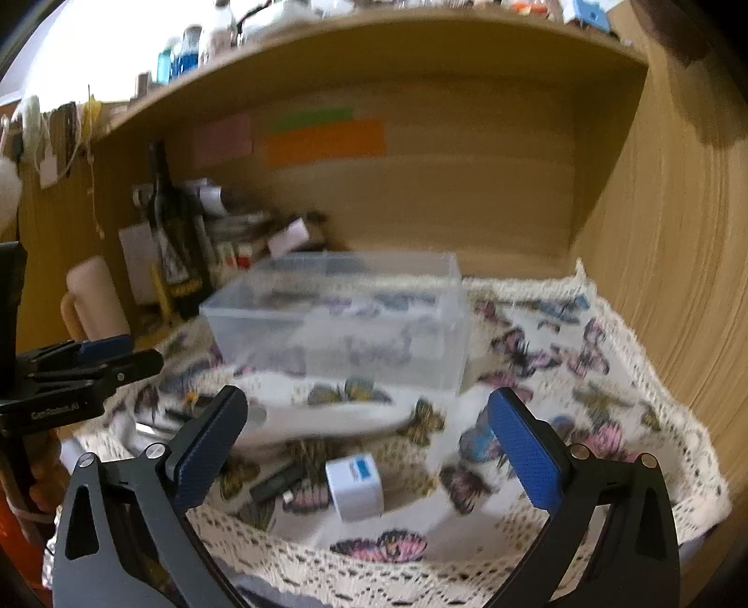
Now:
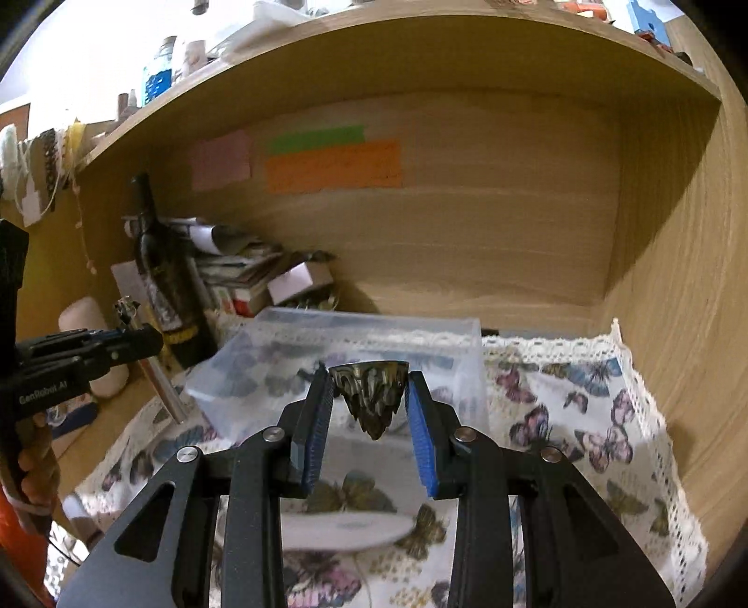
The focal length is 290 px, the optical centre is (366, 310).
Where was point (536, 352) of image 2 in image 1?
[509, 291]
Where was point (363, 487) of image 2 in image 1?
[363, 389]
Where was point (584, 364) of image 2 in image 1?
[553, 301]
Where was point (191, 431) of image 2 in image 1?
[197, 364]
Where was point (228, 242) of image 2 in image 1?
[231, 207]
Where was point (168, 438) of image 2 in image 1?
[175, 372]
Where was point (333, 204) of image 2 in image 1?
[325, 173]
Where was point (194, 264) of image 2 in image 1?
[202, 222]
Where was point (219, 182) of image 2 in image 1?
[222, 158]
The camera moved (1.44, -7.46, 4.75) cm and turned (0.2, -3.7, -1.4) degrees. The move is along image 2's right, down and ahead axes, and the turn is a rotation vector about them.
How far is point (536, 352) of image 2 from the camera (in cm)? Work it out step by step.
Match in image 1: (509, 291)
Lens distortion: too large to triangulate
Depth by eye: about 32.1 cm
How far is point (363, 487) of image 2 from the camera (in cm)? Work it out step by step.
Match in image 1: (363, 389)
Lens distortion: too large to triangulate
Depth by eye: about 20.7 cm
